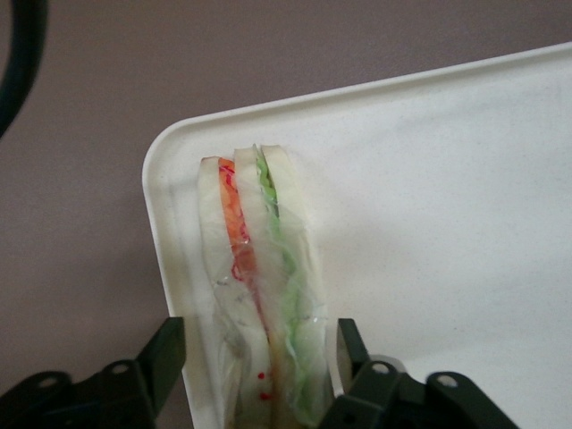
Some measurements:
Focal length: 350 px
Relative to where the jaws point in the wrist view, the sandwich at column 259, row 295 is 0.024 metres up.
